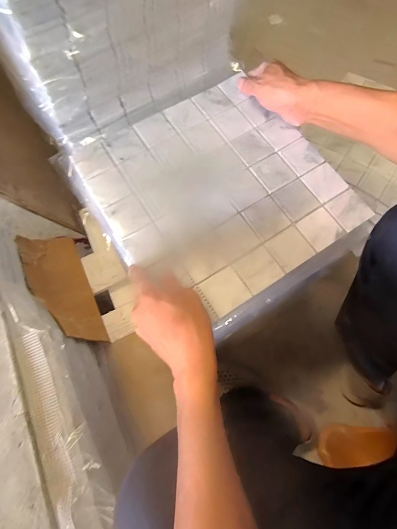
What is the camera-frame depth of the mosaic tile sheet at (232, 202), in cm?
37.1
